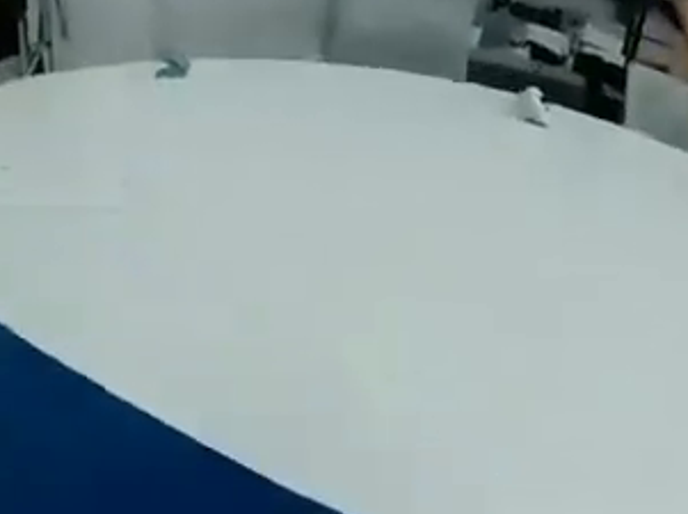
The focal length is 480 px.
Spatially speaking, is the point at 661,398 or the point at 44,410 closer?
the point at 44,410

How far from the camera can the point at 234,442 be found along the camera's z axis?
0.21 metres

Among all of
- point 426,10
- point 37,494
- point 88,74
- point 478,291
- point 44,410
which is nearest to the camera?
point 37,494

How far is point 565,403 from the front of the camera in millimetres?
244

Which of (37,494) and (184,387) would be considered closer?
(37,494)

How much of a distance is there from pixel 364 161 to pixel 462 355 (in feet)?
0.91

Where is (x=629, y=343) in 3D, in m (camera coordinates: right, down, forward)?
(0.201, 0.051, 0.294)

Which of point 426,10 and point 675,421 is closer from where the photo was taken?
point 675,421

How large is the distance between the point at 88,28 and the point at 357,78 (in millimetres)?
2173

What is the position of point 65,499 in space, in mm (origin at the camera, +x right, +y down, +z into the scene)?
(-124, 100, 166)

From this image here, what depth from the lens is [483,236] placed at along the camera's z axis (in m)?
0.39

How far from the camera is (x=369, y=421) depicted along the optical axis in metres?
0.23

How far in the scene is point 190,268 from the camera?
31.8cm

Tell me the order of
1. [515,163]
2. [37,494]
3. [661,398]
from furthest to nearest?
[515,163], [661,398], [37,494]

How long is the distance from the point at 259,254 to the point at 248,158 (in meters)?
0.18

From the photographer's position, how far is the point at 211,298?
0.961 feet

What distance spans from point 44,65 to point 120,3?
1.756ft

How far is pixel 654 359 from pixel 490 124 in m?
0.47

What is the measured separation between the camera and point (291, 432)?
216 mm

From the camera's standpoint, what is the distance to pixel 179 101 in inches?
26.05

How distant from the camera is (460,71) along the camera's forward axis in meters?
1.56

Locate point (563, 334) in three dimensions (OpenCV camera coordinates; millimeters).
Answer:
(146, 46, 295)

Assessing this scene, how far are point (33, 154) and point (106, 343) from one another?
0.40 meters
